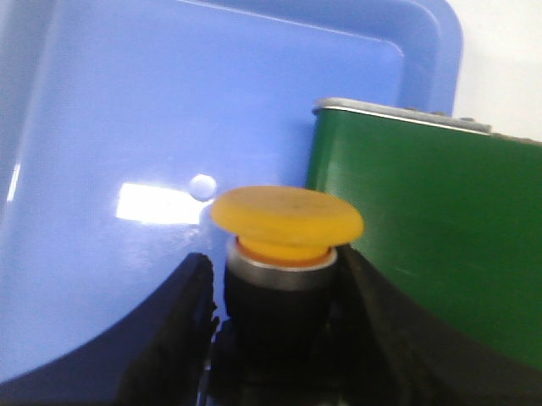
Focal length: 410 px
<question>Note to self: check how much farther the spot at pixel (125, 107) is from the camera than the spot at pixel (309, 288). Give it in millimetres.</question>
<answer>148</answer>
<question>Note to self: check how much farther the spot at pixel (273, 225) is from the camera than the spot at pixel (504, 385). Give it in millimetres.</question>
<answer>40</answer>
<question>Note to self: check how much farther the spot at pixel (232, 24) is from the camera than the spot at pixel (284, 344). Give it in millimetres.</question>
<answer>153</answer>
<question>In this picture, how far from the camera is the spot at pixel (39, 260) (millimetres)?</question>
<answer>238</answer>
